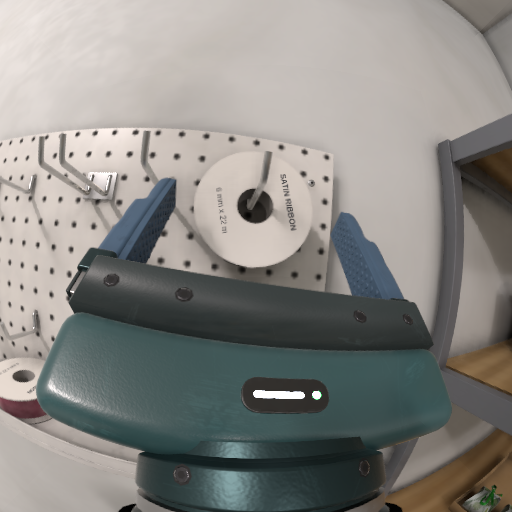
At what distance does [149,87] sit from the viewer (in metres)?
0.231

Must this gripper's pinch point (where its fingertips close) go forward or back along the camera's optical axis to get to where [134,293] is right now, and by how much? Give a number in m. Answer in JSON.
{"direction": "back", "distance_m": 0.094}

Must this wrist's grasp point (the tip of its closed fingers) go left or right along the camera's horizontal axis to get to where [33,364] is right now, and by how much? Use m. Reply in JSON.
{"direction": "left", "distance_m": 0.244}

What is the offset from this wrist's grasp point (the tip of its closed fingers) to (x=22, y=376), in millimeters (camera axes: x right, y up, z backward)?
(-245, -156, 3)

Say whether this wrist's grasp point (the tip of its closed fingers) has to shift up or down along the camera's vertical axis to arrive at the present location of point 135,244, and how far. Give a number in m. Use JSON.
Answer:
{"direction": "down", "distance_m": 0.026}

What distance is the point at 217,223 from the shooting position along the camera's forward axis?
0.562 feet

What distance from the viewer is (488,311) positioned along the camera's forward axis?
322mm

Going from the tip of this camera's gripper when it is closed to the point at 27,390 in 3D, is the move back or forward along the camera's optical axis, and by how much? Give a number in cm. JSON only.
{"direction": "back", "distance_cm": 2.4}

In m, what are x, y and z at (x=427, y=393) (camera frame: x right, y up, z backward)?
(0.047, -0.038, -0.048)

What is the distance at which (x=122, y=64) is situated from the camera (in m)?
0.224

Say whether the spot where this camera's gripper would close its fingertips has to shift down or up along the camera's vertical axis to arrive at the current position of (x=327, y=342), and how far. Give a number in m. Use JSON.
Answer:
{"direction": "down", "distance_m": 0.052}

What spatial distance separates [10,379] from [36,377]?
0.030 meters

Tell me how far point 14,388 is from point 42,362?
0.065 meters

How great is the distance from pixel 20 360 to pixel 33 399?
82 mm

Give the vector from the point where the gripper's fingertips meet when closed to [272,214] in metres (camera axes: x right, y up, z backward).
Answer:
(0.010, 0.000, -0.028)

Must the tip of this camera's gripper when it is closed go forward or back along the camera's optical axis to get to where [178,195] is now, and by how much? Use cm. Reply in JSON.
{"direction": "forward", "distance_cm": 6.6}

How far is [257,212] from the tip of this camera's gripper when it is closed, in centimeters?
7.8

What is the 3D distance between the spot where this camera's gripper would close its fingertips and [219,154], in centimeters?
10.6

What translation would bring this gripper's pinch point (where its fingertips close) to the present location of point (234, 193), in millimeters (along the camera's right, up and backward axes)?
(-18, 15, -25)

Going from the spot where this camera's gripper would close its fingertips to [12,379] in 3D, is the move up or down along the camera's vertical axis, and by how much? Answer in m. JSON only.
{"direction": "down", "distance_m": 0.149}
